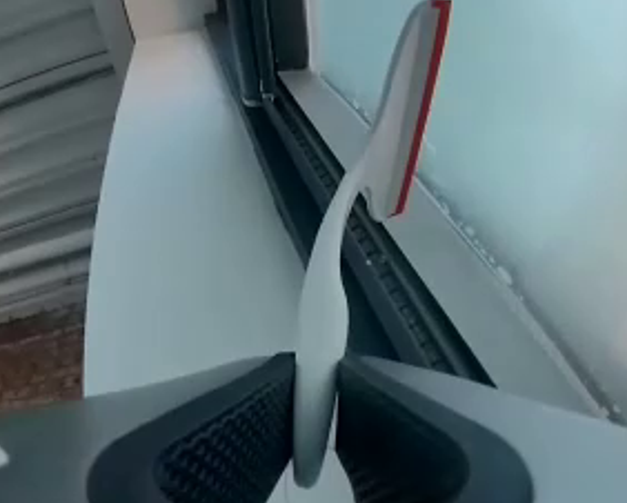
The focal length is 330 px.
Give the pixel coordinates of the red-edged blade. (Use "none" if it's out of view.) 419,92
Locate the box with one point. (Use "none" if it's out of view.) none
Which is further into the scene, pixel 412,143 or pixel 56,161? pixel 56,161
